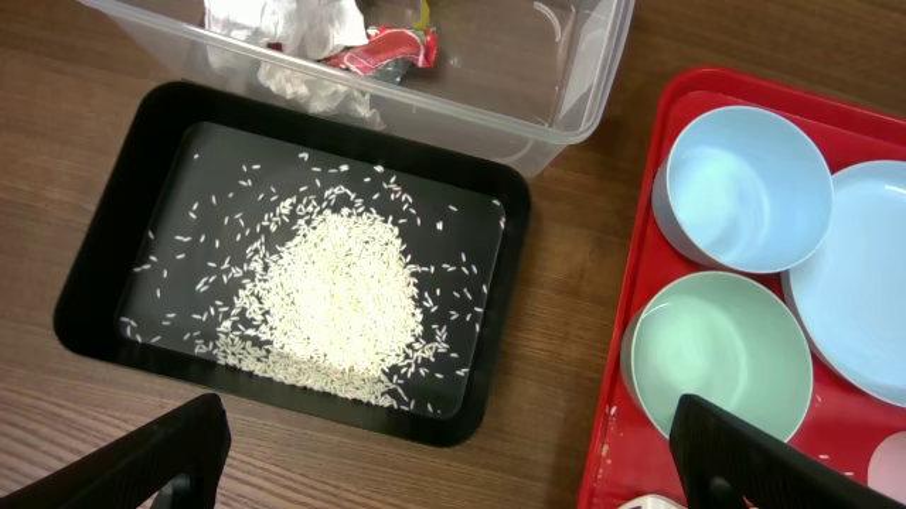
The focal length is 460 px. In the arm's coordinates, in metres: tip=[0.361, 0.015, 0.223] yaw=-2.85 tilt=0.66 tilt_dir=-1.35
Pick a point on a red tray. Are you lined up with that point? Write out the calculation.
Red tray: at (851, 422)
Where the gripper would land if lowered vertically: (431, 369)
Error right in the image ~ 0.310 m
Error up in the image ~ -0.036 m
Image right, in the arm's axes = (cos(yaw), sin(yaw)) = (cos(-2.85), sin(-2.85)) = (-0.958, -0.287)
Image up, in the arm's axes = (-sin(yaw), cos(yaw)) = (0.287, -0.958)
Move = error right * image right + error up * image up = 0.310 * (-0.958, -0.287) + (-0.036) * (0.287, -0.958) = (-0.307, -0.054) m
New position = tip + move = (0.361, 0.015) + (-0.307, -0.054) = (0.054, -0.039) m
Distance to move = sqrt((-0.307)**2 + (-0.054)**2) = 0.312 m
Lined up (within 0.02 m)? 0.312 >= 0.02, so no
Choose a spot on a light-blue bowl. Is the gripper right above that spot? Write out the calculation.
Light-blue bowl: at (844, 289)
Where the gripper would land if lowered vertically: (431, 369)
Error right in the image ~ 0.317 m
Error up in the image ~ 0.062 m
Image right, in the arm's axes = (cos(yaw), sin(yaw)) = (cos(-2.85), sin(-2.85)) = (-0.958, -0.287)
Image up, in the arm's axes = (-sin(yaw), cos(yaw)) = (0.287, -0.958)
Move = error right * image right + error up * image up = 0.317 * (-0.958, -0.287) + 0.062 * (0.287, -0.958) = (-0.286, -0.150) m
New position = tip + move = (0.361, 0.015) + (-0.286, -0.150) = (0.075, -0.135) m
Distance to move = sqrt((-0.286)**2 + (-0.150)**2) = 0.323 m
Lined up (within 0.02 m)? 0.323 >= 0.02, so no
